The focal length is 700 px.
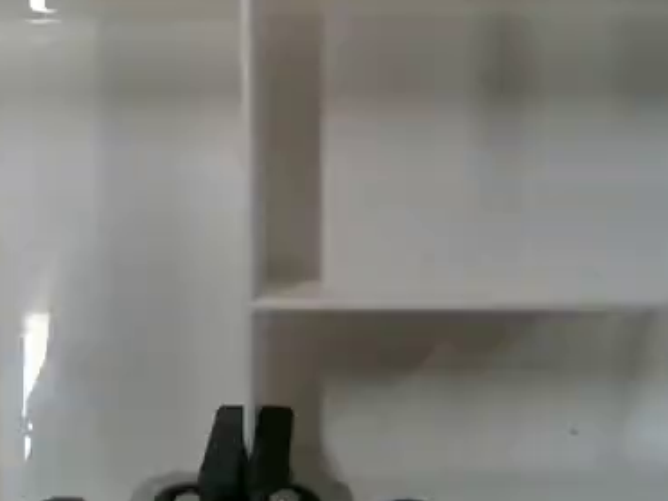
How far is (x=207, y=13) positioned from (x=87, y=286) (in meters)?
0.073

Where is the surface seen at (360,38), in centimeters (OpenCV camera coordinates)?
(0.6, -5.2, 17.0)

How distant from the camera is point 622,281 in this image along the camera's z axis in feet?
0.568

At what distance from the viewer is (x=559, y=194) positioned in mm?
175

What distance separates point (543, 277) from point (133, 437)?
0.109m

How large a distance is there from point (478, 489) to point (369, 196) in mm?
77

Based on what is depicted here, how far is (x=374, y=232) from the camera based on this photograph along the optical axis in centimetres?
17.4

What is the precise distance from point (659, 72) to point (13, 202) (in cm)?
16.3

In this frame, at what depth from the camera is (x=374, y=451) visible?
0.581 feet

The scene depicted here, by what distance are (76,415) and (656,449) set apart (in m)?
0.142

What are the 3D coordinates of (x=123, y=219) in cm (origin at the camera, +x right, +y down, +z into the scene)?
(-5.3, -0.8, 17.1)

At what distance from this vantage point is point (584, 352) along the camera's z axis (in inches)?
6.85

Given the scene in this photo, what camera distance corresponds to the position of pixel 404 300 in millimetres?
173

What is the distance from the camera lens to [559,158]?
6.87 inches

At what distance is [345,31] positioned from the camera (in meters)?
0.169

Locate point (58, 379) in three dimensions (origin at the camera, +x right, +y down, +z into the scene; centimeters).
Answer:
(-6.9, 3.2, 17.2)

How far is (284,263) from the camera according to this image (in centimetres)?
17.3

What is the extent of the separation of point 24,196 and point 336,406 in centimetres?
9.5
